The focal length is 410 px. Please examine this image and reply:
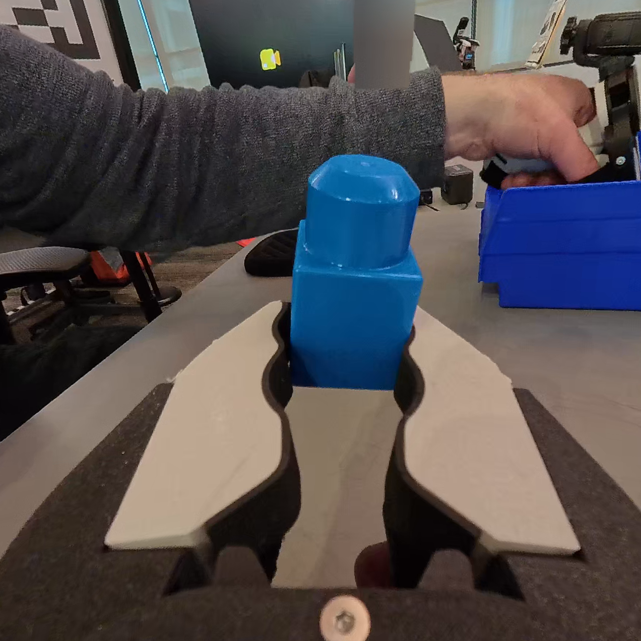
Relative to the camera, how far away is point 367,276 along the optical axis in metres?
0.10

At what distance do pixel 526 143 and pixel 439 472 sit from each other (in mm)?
328

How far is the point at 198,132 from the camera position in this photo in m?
0.35

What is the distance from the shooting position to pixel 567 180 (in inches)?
12.67

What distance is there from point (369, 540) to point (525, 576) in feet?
0.48

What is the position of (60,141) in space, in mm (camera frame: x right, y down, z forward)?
(-200, -138, 337)

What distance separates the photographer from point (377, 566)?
172 mm

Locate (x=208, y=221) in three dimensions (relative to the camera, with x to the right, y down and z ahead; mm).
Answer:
(-99, -89, 384)

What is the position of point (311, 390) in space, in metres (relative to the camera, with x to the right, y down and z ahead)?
(-0.005, 0.051, 0.290)

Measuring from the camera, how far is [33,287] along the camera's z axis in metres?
2.47

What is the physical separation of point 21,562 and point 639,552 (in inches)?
3.56

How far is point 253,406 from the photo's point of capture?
0.09 meters

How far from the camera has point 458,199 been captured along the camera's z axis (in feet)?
2.59

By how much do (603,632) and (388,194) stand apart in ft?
0.27

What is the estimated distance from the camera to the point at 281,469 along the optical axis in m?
0.07

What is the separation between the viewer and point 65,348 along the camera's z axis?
1.416ft
